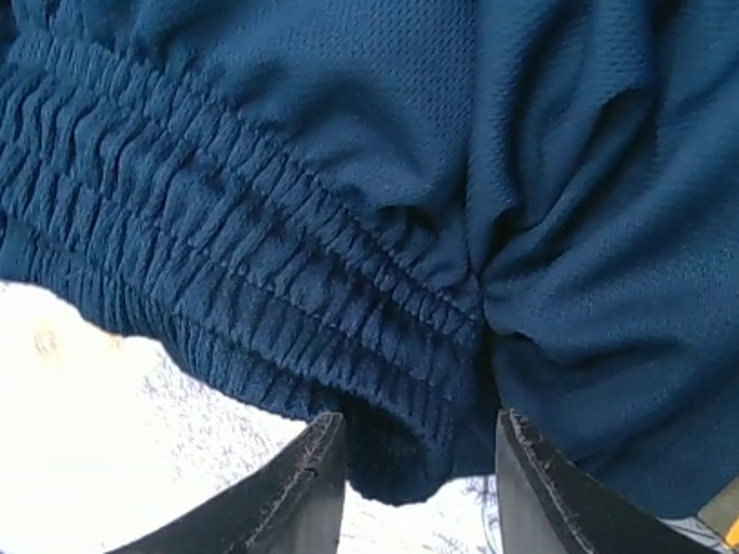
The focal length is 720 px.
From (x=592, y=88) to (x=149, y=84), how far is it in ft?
0.29

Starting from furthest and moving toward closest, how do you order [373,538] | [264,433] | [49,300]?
1. [49,300]
2. [264,433]
3. [373,538]

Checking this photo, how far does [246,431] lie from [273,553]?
0.20 m

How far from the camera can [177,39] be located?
150 millimetres

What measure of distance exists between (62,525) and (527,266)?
0.28 m

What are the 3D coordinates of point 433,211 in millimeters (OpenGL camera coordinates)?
(13, 13, -146)

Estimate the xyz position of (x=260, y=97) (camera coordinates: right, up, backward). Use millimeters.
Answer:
(-21, 35, -147)

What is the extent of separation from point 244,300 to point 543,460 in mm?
69

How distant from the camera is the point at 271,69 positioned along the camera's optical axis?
0.14 m

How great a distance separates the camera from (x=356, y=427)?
0.508ft

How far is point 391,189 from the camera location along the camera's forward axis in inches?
5.69

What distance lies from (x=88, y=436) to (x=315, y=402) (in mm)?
208

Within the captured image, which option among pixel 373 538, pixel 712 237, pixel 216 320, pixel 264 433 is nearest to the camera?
pixel 712 237

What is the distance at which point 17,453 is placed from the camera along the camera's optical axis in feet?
1.15

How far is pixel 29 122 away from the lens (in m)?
0.16

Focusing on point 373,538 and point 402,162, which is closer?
point 402,162

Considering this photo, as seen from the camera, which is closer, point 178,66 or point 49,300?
point 178,66

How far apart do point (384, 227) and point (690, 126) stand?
0.06 metres

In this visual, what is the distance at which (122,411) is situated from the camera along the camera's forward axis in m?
0.31

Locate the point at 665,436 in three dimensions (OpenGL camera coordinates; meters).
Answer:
(0.062, -0.033, -0.142)

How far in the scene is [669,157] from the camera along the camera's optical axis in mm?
131

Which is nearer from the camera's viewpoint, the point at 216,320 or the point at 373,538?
the point at 216,320

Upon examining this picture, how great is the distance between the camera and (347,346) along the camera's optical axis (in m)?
0.15
